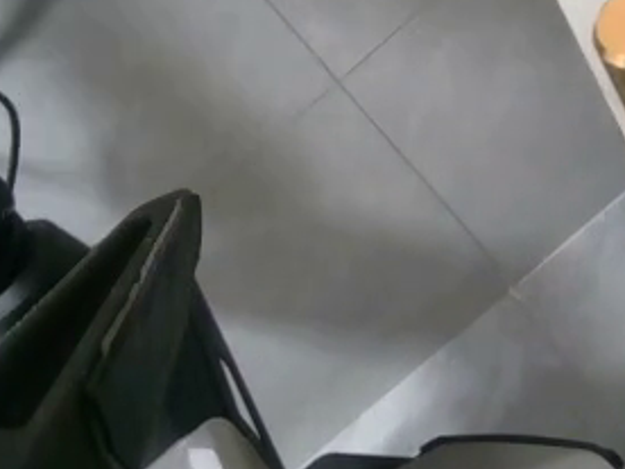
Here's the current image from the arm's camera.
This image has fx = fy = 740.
Input: Find the real distance, not the image one, between the spot at x=617, y=300 and the spot at x=592, y=282. Report lengths in centimeters. Round it.
Output: Approximately 4 cm
Input: How far does the camera sit from the spot at x=420, y=236, in centimeters? Round it.
Output: Approximately 79 cm
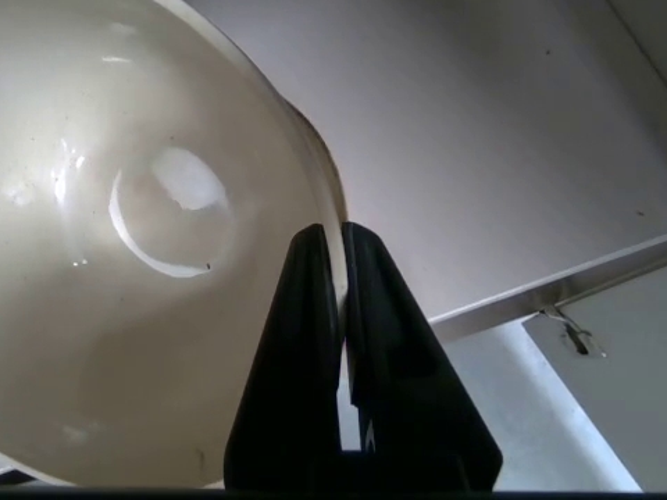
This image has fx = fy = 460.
Input: Find the real distance, not the image one, between the spot at x=491, y=177 and the spot at x=552, y=438. Report lengths in centimeters. Round it.
Output: Approximately 41 cm
Input: How far does the camera sit from the spot at x=612, y=168, in centimeters? Round it.
Output: Approximately 19 cm
